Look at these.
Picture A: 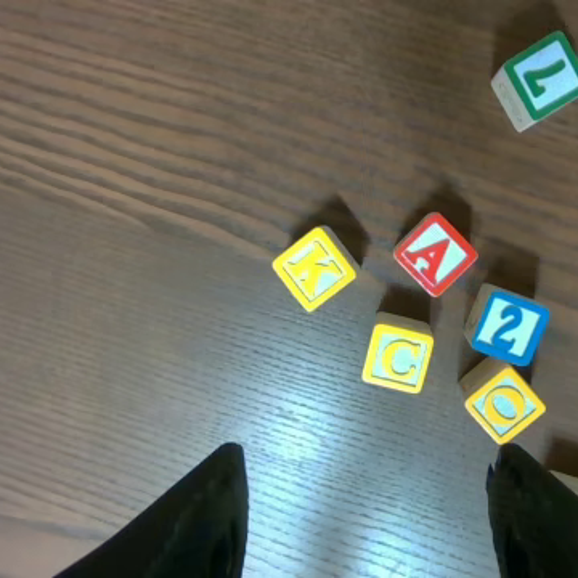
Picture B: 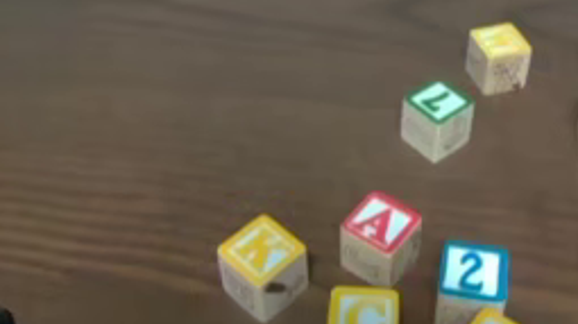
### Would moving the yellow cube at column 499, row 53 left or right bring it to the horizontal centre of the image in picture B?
left

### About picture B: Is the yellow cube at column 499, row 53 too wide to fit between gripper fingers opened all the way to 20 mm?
yes

